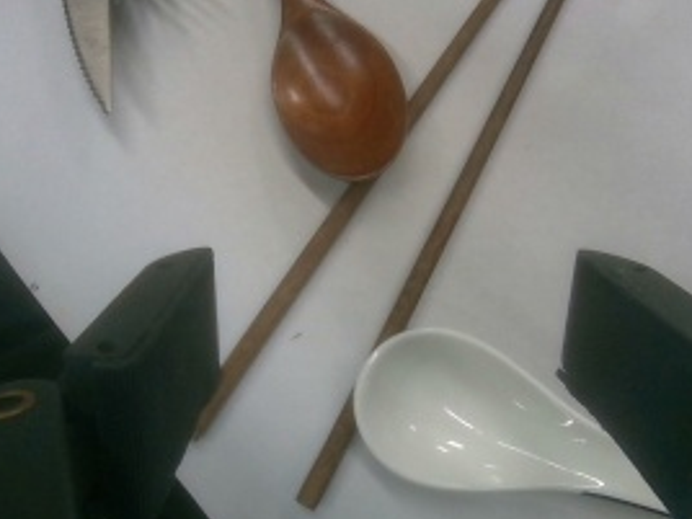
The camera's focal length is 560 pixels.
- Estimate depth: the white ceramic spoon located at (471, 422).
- 16 centimeters
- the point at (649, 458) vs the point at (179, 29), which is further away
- The point at (179, 29)
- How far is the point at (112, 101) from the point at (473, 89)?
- 13 centimeters
